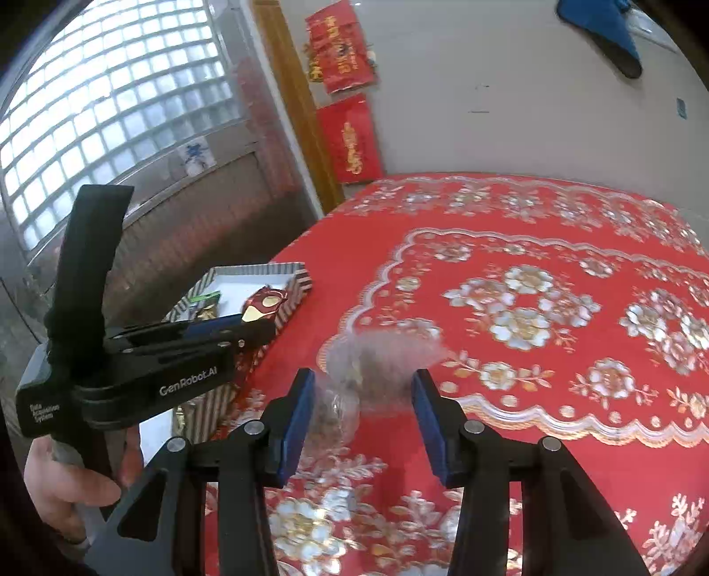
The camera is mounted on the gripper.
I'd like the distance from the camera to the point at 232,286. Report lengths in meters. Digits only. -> 0.438
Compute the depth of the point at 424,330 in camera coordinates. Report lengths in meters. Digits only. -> 0.262
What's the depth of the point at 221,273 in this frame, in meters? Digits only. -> 0.447
